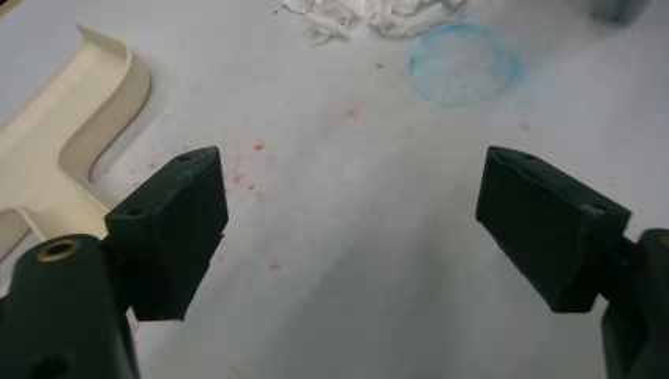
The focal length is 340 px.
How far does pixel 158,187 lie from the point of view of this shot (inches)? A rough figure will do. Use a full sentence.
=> Pixel 158,187 is at a depth of 3 inches.
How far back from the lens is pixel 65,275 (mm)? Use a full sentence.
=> Pixel 65,275 is at a depth of 59 millimetres.
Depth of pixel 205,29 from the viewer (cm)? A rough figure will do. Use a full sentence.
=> The range from the camera to pixel 205,29 is 22 centimetres.
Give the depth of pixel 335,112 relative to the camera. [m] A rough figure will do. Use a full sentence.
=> Pixel 335,112 appears at a camera distance of 0.16 metres.
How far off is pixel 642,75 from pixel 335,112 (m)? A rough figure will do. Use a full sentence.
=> A straight line from pixel 335,112 to pixel 642,75 would be 0.12 metres long.
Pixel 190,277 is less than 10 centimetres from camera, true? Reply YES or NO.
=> YES
